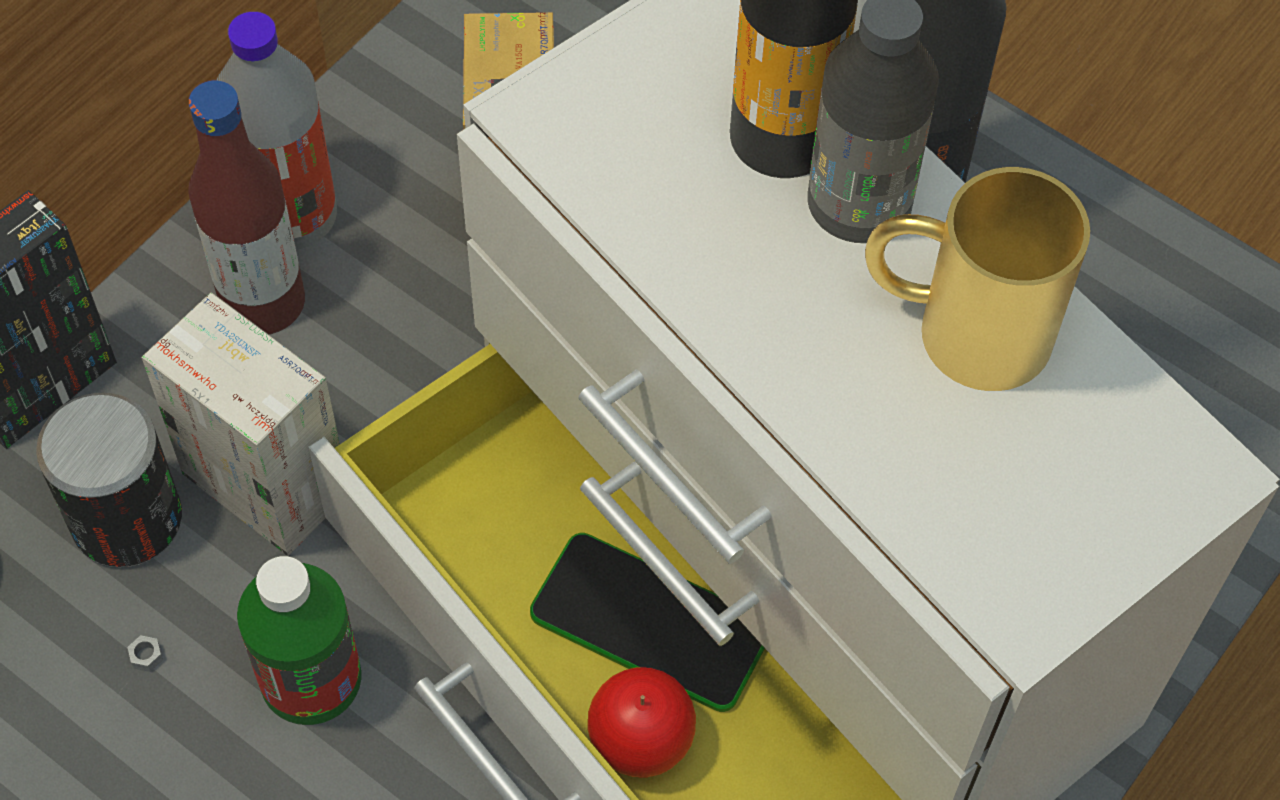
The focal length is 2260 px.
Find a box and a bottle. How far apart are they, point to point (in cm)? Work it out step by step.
Box: pixel (243, 419), depth ≈ 136.5 cm
Bottle: pixel (242, 215), depth ≈ 145.2 cm
Difference in the image plane ≈ 13.2 cm
Depth difference = 145.2 - 136.5 = 8.7 cm
Straight-line distance = √(difference in the image plane² + depth difference²) = √(13.2² + 8.7²) = 15.8 cm
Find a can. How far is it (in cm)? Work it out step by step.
Position in the image: (110, 479)
Edge pixels: (55, 501), (165, 458)
Size in the image = √((165 - 55)² + (501 - 458)²) = 118 px
Actual size ≈ 7.2 cm
Depth = focal length × actual size / size in the image = 2260 × 7.2 / 118 = 137.9 cm
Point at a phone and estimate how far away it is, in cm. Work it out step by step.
Position in the image: (642, 621)
Edge pixels: (550, 573), (752, 670)
Size in the image = √((752 - 550)² + (670 - 573)²) = 224 px
Actual size ≈ 14.6 cm
Depth = focal length × actual size / size in the image = 2260 × 14.6 / 224 = 147.3 cm
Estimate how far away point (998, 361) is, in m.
1.152
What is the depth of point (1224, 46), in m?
2.546
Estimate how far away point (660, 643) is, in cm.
144.8
